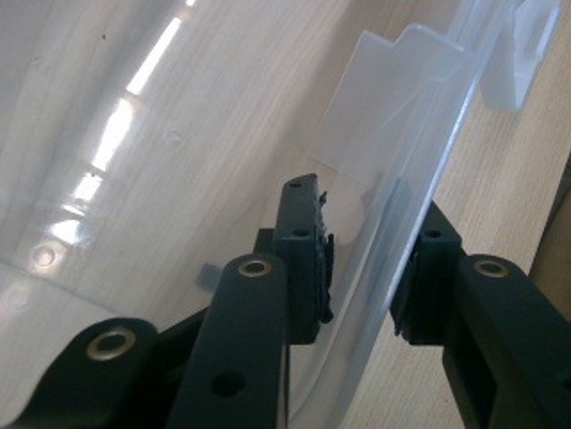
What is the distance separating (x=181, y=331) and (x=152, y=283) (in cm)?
9.6

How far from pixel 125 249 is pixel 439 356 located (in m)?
0.140

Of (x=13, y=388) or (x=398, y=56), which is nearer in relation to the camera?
(x=398, y=56)

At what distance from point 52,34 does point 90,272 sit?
0.099m

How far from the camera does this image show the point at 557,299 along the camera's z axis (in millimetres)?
167

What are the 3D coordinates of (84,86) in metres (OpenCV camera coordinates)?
(-0.082, -0.053, 0.167)

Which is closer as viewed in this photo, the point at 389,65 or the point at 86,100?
the point at 389,65

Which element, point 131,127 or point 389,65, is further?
point 131,127

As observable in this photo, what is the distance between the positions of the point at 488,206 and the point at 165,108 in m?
0.151

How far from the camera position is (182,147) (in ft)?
0.548

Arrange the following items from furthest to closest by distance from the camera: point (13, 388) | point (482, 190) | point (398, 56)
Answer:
1. point (482, 190)
2. point (13, 388)
3. point (398, 56)

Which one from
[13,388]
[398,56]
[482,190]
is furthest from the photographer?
[482,190]

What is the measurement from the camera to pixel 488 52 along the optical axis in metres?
0.070

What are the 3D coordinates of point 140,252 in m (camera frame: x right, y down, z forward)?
(-0.058, 0.015, 0.161)

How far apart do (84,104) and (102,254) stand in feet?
0.204

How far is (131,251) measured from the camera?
0.161 meters

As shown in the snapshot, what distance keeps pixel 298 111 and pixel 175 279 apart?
88 mm

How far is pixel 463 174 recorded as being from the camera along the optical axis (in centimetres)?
17.5

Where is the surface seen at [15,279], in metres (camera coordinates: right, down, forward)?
(-0.103, 0.025, 0.158)

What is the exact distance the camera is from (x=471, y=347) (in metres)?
0.069

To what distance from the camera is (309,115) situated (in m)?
0.172

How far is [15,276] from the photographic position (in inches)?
6.21

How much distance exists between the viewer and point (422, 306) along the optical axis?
0.266ft
